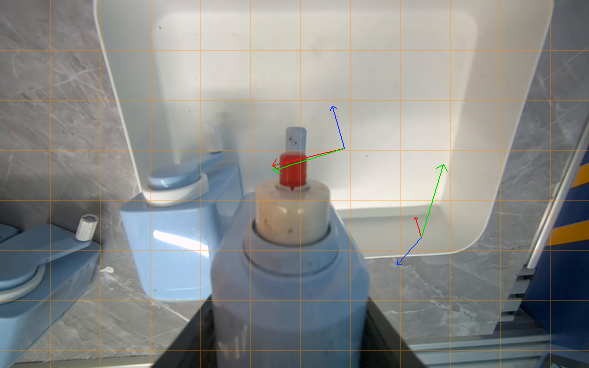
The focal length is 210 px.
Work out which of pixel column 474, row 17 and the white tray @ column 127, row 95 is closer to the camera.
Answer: The nearer one is the white tray @ column 127, row 95.
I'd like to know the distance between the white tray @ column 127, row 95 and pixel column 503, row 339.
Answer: Roughly 50.4 cm in a straight line.
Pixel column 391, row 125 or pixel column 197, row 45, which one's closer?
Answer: Pixel column 197, row 45 is nearer the lens.
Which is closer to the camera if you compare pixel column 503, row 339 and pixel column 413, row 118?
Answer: It looks like pixel column 413, row 118 is nearer.
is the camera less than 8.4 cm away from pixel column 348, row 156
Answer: no
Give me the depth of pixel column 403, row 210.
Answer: About 21.0 cm from the camera.
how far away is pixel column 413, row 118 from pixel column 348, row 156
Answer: Straight line: 6.3 cm.
